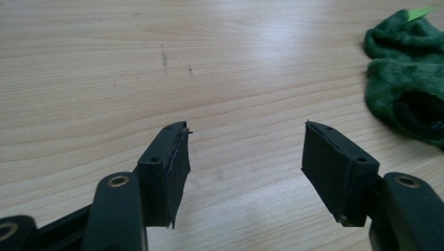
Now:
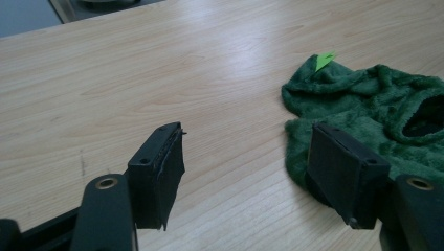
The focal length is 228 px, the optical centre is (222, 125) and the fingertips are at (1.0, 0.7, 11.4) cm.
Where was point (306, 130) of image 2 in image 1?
[394, 71]
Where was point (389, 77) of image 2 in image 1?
out of view
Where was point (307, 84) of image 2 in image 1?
[395, 32]
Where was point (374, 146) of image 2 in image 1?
out of view
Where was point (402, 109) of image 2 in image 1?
out of view
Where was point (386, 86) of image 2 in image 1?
out of view
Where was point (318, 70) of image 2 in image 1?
[411, 21]
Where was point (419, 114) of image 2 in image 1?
out of view
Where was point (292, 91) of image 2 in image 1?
[377, 38]
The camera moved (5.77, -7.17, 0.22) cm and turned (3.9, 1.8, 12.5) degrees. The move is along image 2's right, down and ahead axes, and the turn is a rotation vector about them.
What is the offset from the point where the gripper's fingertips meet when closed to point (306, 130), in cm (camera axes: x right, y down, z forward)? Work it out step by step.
In image 1: (394, 71)
Lens distortion: small
Without the rotation = (394, 71) rotated by (-3.9, -1.8, -12.5) degrees = (367, 54)
Disparity in y = 54 - 130 = -76 px
Pixels from centre = 54 - 125 = -71 px
Depth = (focal length * move down - pixels from centre * move ahead) / disparity = (228 * (-7.17) - (-71) * 0.22) / (-76) = (-1634.76 - (-15.62)) / (-76) = -1619.14 / (-76) = 21.3 cm
Right of the camera = (x - centre x) * depth / focal length = (306 - 222) * 21.3 / 228 = 7.8 cm
Down from the camera = (y - centre y) * depth / focal length = (130 - 125) * 21.3 / 228 = 0.5 cm
Offset = (right, down, depth) - fingertips = (7.8, 0.5, 21.3) - (1.0, 0.7, 11.4) = (6.8, -0.2, 9.9) cm
Between the fingers? no
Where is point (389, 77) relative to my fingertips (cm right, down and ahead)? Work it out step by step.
In image 1: out of view, so can't triangulate
Depth by eye ≈ 23.0 cm
Right of the camera ≈ 17.0 cm
Down from the camera ≈ -4.9 cm
Offset = (right, down, depth) - fingertips = (17.0, -4.9, 23.0) - (1.0, 0.7, 11.4) = (16.0, -5.6, 11.6) cm
Between the fingers? no
